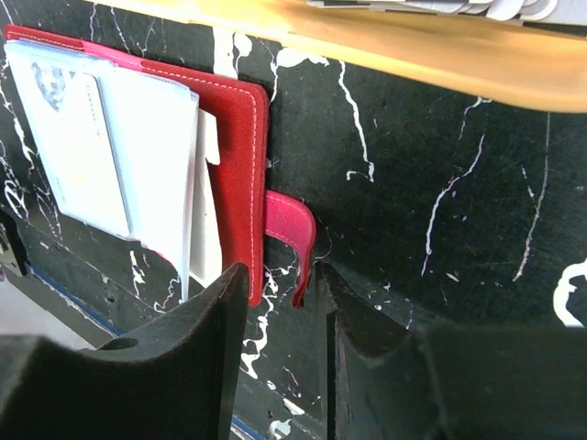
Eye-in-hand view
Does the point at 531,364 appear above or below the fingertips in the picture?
below
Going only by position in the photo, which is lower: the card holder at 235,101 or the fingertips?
the fingertips
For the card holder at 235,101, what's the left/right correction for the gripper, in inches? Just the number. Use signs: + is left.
0.6
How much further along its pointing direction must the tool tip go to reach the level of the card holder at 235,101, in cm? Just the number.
4.1
